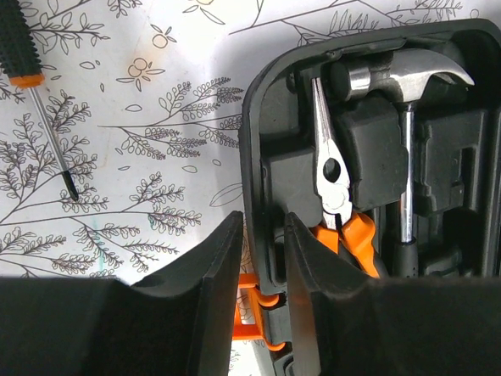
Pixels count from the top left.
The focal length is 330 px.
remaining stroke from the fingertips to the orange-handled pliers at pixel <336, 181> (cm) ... 1.9
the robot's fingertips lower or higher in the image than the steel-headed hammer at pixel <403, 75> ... lower
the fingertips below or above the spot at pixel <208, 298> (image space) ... above
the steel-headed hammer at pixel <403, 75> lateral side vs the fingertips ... right
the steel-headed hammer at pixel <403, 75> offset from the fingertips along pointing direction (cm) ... 5.4
